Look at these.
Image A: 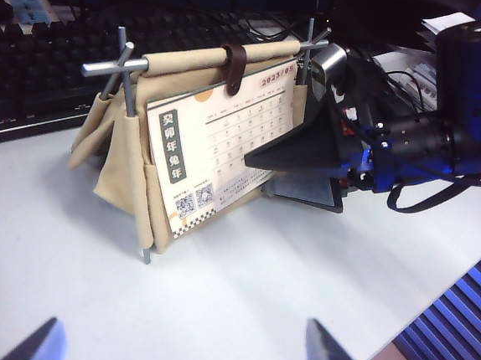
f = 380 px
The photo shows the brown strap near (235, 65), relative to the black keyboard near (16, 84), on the right.
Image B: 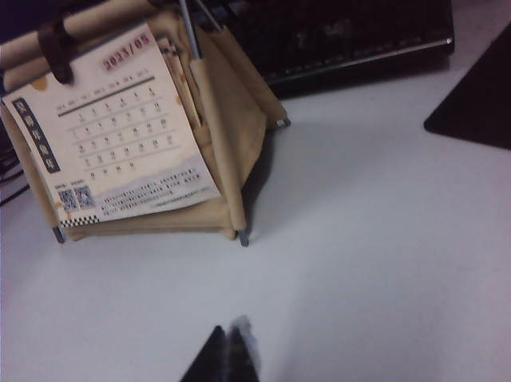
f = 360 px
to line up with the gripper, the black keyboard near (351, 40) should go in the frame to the left.
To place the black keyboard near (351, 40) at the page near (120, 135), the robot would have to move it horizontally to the left in the image.
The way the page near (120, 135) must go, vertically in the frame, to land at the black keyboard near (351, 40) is up.
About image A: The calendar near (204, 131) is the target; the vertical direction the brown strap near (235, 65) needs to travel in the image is down.
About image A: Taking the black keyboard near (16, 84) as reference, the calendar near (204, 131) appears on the right side in the photo.
